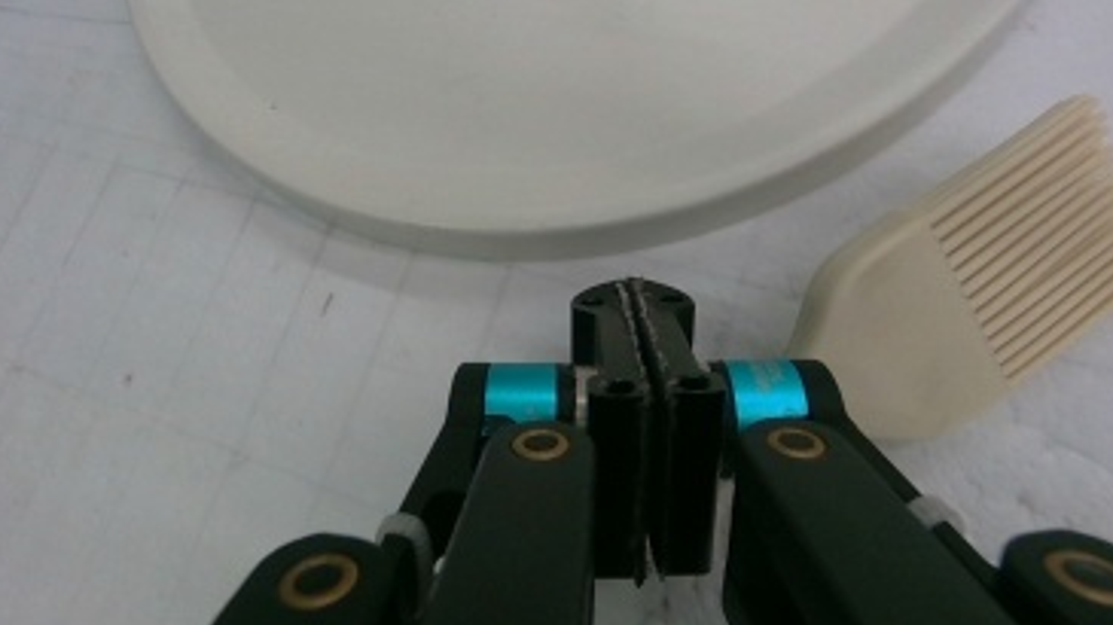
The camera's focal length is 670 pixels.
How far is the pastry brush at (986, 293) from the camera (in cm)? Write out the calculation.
Real size: about 3.0 cm
Endpoints: (922, 196), (1033, 364)
Size in the image = sqrt((1033 - 922)^2 + (364 - 196)^2) = 201 px
Depth = focal length * real size / size in the image = 670 * 3.0 / 201 = 10.0 cm
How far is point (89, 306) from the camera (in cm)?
13.6
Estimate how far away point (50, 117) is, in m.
0.154
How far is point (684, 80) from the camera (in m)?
0.109
